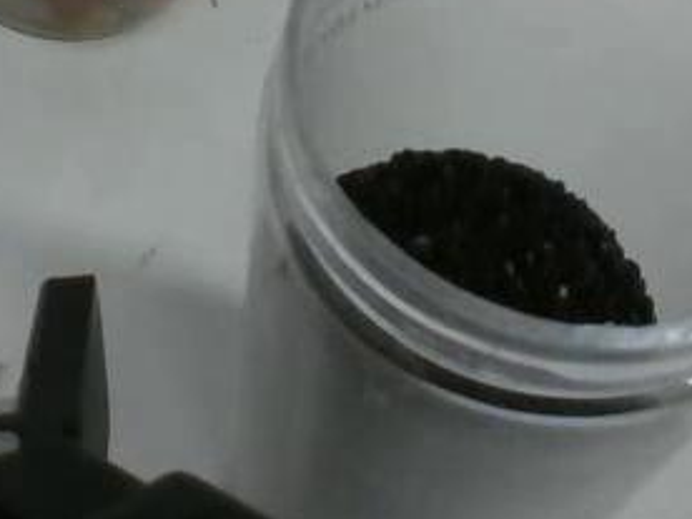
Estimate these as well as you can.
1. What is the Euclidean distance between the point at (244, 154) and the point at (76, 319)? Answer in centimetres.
Just about 17.9 cm.
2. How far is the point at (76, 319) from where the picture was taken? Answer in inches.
6.7 in, roughly.
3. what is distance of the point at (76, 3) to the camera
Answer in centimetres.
Approximately 33.5 cm.
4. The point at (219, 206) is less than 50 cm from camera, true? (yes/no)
Yes.
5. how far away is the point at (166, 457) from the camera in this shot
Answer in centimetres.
Maybe 31.6 cm.
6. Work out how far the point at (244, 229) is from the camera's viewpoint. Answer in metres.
It's about 0.338 m away.
